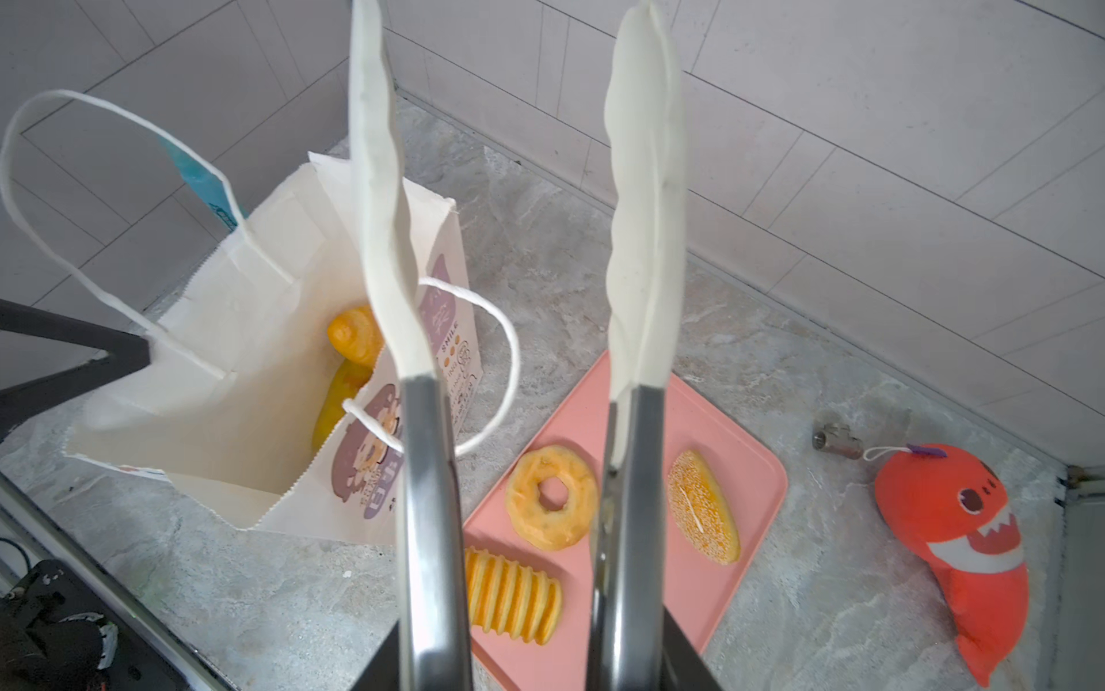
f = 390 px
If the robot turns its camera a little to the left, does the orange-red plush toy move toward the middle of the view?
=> no
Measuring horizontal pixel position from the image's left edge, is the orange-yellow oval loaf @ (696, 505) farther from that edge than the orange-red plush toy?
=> no
